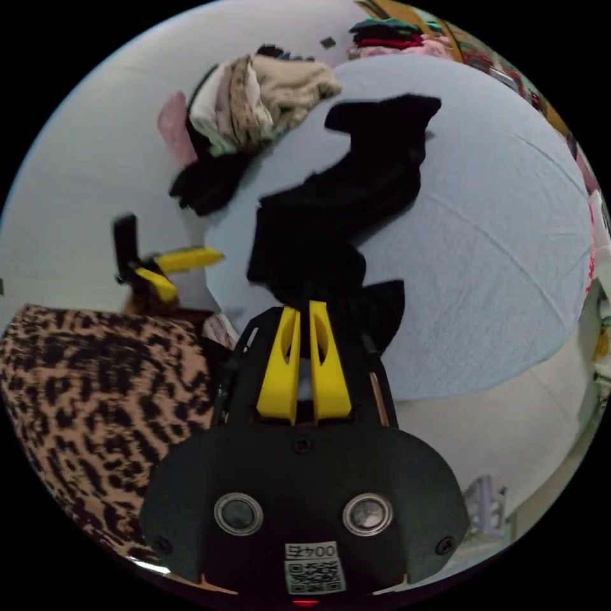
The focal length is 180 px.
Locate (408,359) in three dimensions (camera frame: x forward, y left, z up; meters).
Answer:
(0.312, -0.202, -0.092)

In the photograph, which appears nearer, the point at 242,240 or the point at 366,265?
the point at 366,265

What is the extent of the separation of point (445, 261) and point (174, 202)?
4.831ft

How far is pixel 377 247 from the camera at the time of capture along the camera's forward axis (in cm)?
34.7

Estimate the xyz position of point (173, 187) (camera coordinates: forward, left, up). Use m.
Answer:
(0.679, 0.726, 0.684)

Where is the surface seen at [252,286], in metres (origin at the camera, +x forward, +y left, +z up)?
(0.611, 0.188, 0.090)

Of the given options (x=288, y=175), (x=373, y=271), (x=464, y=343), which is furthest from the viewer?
(x=288, y=175)

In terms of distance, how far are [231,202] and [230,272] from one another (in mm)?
389

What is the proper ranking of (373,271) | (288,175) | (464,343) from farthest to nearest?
(288,175) > (373,271) > (464,343)

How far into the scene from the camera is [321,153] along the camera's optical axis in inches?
16.55

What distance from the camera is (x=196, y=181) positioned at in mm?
640

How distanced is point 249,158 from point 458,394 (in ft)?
3.73

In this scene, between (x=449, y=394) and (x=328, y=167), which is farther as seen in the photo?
(x=328, y=167)

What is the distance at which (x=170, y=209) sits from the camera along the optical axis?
35.69 inches

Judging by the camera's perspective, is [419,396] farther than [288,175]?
No

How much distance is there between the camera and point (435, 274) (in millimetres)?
281

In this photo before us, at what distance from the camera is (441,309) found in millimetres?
274

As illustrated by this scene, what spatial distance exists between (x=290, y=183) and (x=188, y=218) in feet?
3.35

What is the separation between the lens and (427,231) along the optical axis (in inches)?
11.14

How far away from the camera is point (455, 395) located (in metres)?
0.25

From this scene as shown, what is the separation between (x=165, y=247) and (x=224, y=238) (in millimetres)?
699

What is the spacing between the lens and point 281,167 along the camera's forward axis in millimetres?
530

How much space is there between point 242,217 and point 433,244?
0.70 metres
